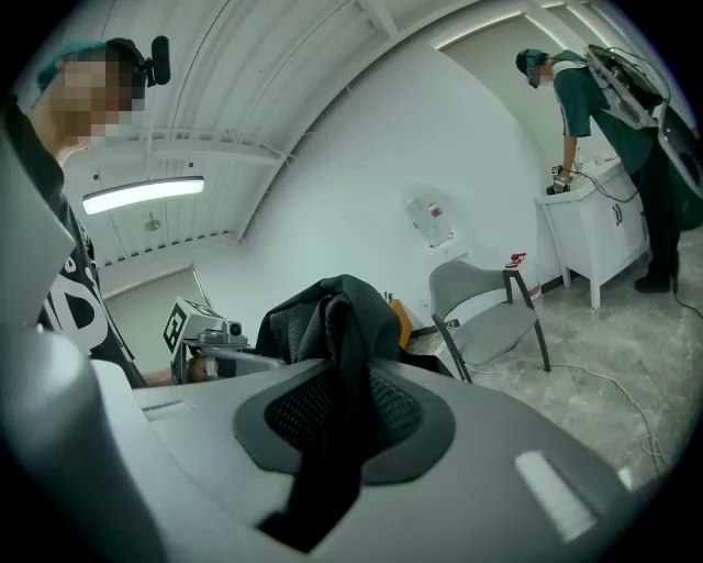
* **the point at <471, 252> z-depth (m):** 1.315
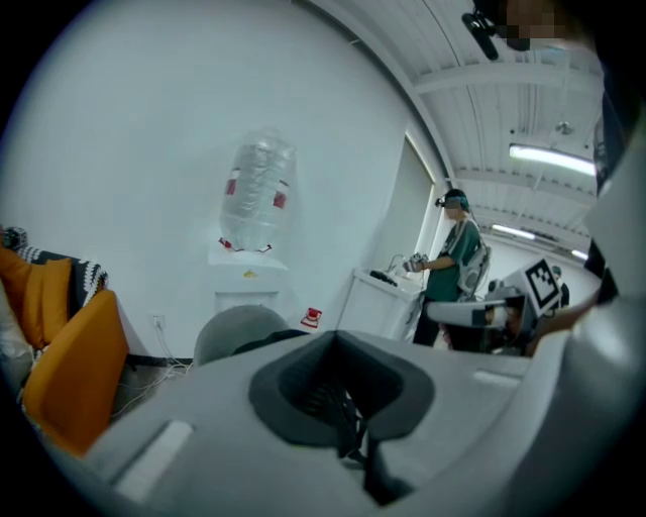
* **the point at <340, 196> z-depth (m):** 1.078
